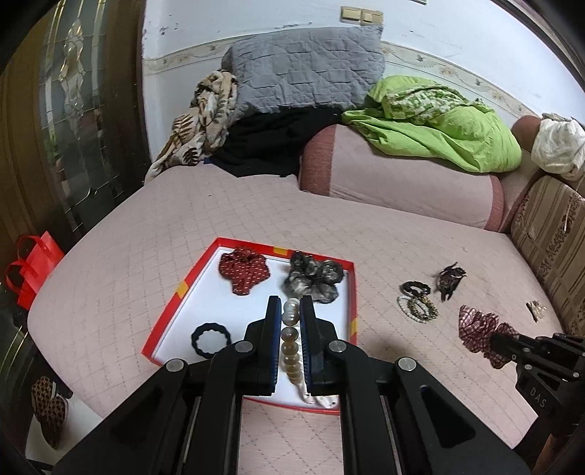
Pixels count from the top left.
How far into the scene is point (287, 85), counting from the camera?
a: 134.7 cm
b: 64.2 cm
Answer: b
Is it more than 30 cm from the camera to point (265, 83)?
a: Yes
b: No
Answer: a
What's the camera's distance to point (159, 205)?
a: 56.6 cm
b: 145.4 cm
c: 90.7 cm
d: 35.3 cm
Answer: a
I want to know how far point (204, 92) is from point (159, 205).
a: 107.5 cm
b: 24.0 cm
c: 50.8 cm
Answer: c
Quick one: depth of point (204, 92)?
a: 69.6 cm
b: 99.9 cm
c: 143.3 cm
d: 205.5 cm
Answer: a
Estimate the camera's range to point (313, 202).
a: 31.9 cm
b: 62.8 cm
Answer: b
Estimate depth: point (436, 300).
a: 36.4 cm
b: 76.3 cm
c: 52.7 cm
d: 25.1 cm
Answer: a
